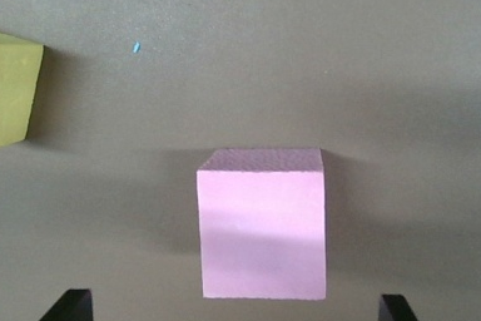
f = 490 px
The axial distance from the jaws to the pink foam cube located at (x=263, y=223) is 0.07 metres.
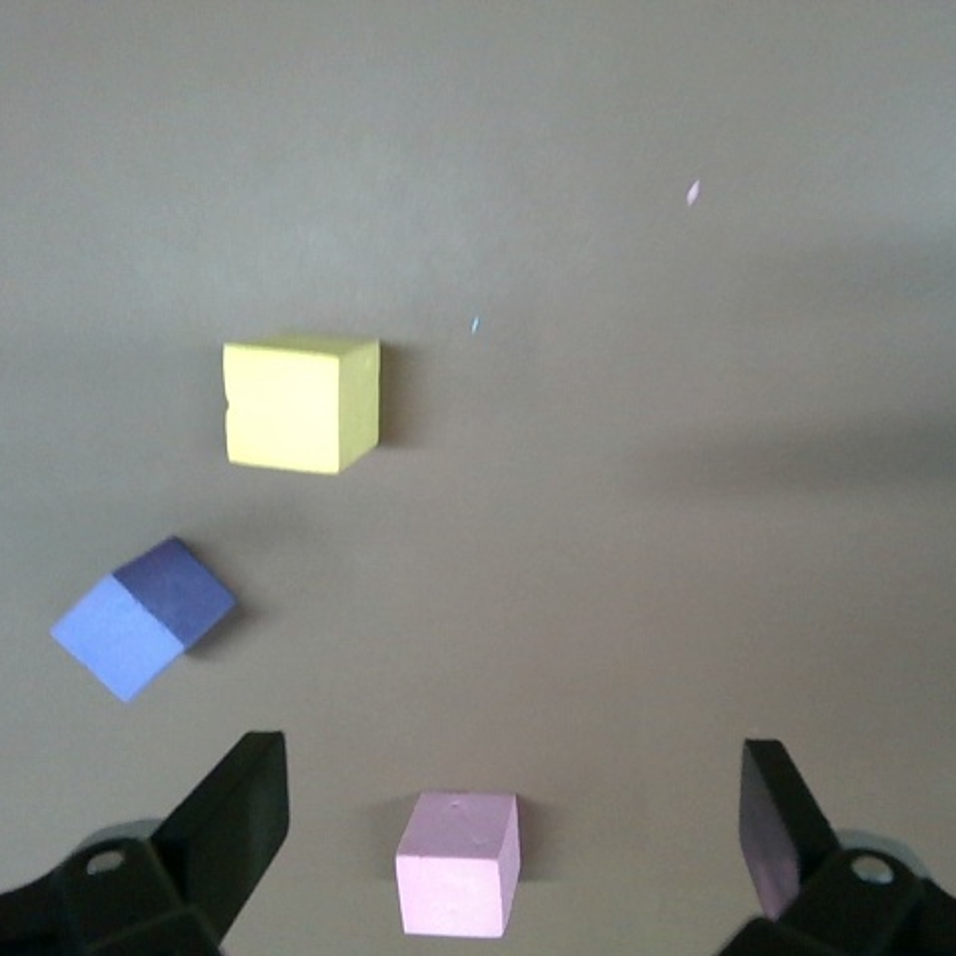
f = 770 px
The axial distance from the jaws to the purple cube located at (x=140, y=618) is 0.26 metres.
